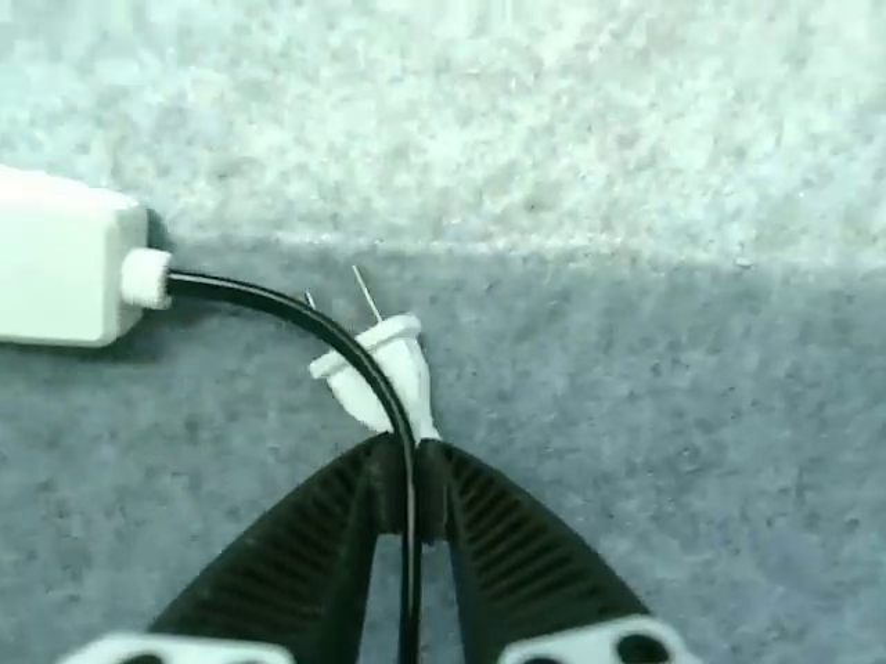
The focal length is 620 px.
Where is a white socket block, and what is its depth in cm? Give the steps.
Position in the image: (64, 263)
Edges: (66, 343), (75, 182)
Size in pixels = √((75 − 66)² + (343 − 182)²) = 161 px
Real size ≈ 3.4 cm
Distance from the camera = focal length × real size ÷ size in pixels = 620 × 3.4 ÷ 161 = 13.1 cm
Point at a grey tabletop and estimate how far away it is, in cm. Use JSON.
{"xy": [663, 168], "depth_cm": 14.8}
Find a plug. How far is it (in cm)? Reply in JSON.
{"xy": [402, 364], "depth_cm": 14.4}
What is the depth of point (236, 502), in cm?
15.4
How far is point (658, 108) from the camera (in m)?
0.14
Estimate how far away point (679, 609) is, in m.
0.18
